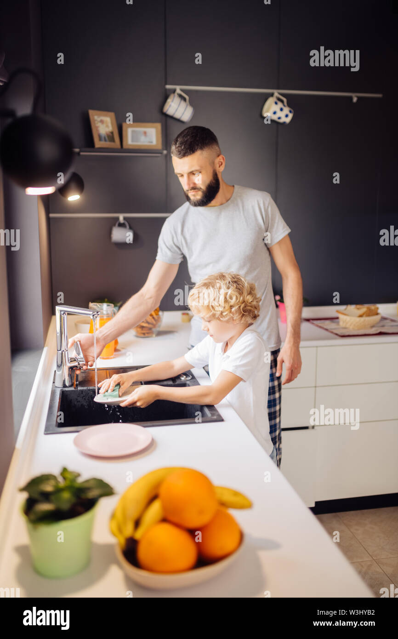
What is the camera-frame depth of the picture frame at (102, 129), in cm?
259.6
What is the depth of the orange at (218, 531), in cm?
69.1
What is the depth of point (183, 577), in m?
0.66
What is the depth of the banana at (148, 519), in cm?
69.1
